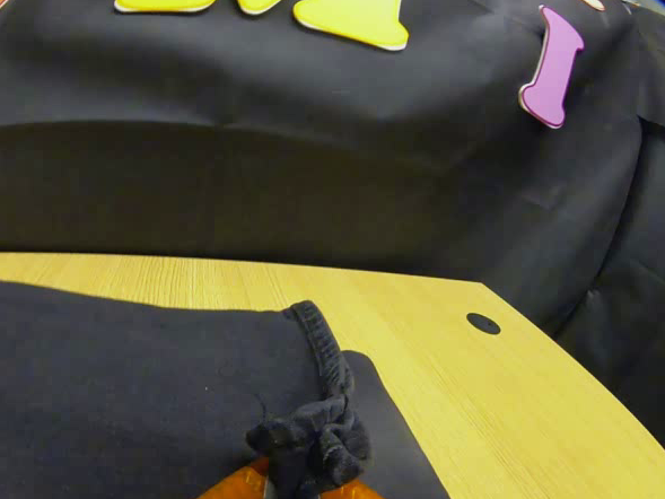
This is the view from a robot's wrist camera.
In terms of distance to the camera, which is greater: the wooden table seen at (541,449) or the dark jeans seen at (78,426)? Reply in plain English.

The wooden table, I'd say.

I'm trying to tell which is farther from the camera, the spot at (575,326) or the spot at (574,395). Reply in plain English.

The spot at (575,326) sits farther back.

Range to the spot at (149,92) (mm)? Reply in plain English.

Estimated at 312 millimeters.

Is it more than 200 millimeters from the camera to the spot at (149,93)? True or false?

True

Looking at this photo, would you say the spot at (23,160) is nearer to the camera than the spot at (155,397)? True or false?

False

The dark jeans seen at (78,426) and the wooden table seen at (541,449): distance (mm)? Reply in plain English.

352 millimeters or so.

